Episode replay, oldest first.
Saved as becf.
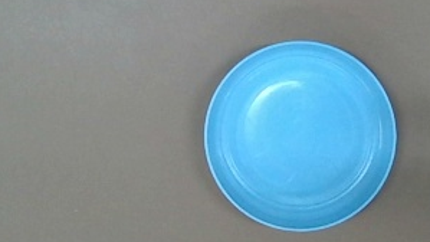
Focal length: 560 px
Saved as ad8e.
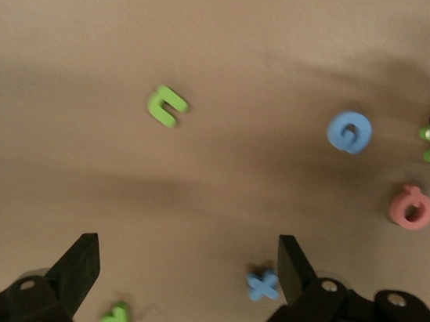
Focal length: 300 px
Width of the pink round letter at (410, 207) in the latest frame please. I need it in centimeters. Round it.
~3 centimeters
